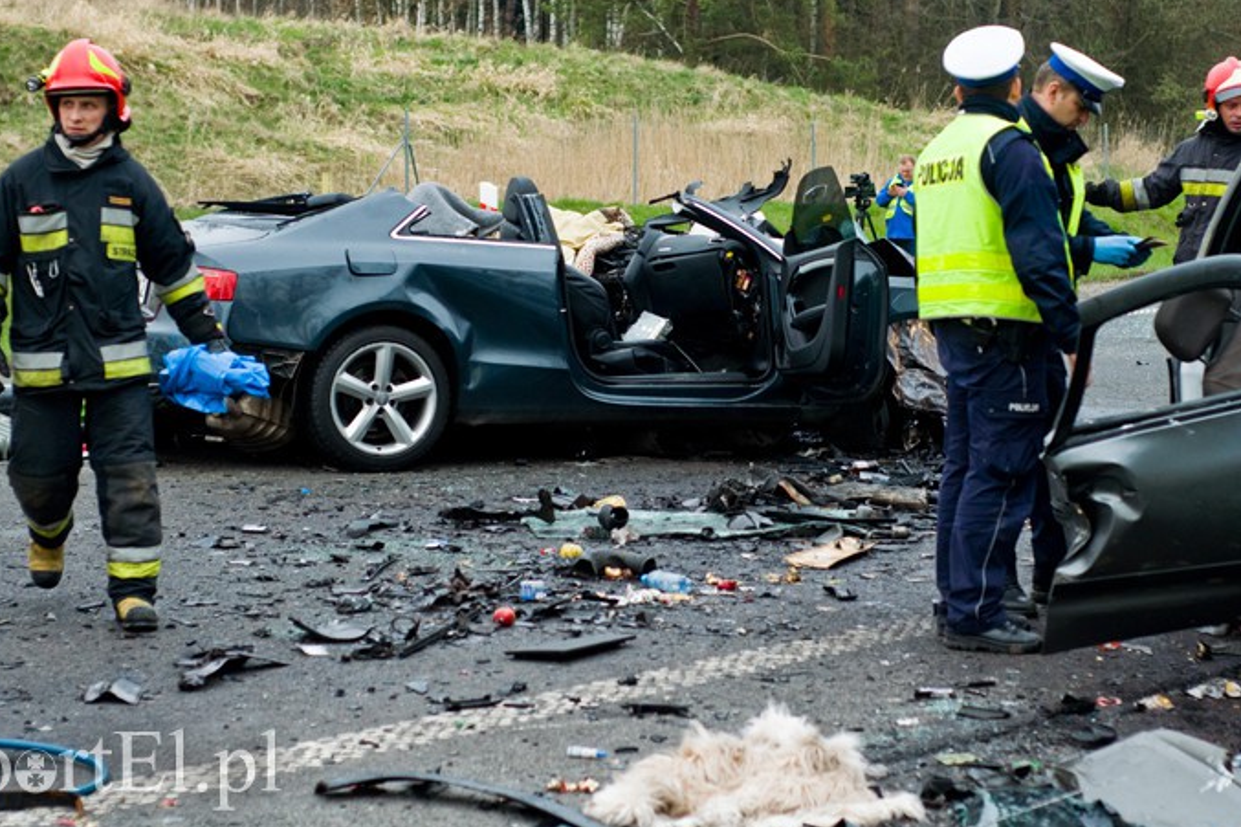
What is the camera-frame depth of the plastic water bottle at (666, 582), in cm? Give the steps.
Edges: (640, 577), (693, 587)
Actual size parallel to the image plane ≈ 19.5 cm
Apparent size = √((693 - 640)² + (587 - 577)²) = 54 px
Focal length ≈ 1690 px
Depth = focal length · actual size / apparent size = 1690 · 19.5 / 54 = 610.3 cm
